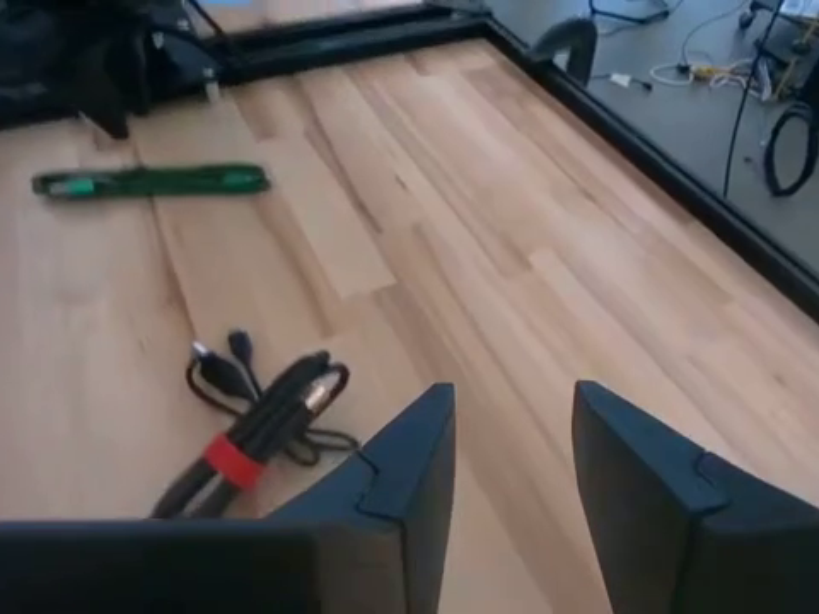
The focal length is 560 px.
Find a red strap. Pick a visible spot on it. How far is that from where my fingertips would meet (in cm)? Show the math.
Where the fingertips would meet: at (520, 404), depth ≈ 10.9 cm
Red strap: at (229, 461), depth ≈ 26.3 cm
Ahead = object depth - fingertip depth = 26.3 - 10.9 = 15.4 cm
Right of the fingertips ≈ -12.4 cm
Down from the fingertips ≈ 5.4 cm
Straight-line distance = √(ahead² + right² + down²) = √(15.4² + (-12.4)² + 5.4²) = 20.5 cm
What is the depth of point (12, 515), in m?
0.274
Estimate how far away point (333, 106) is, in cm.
53.1
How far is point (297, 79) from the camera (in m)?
0.562
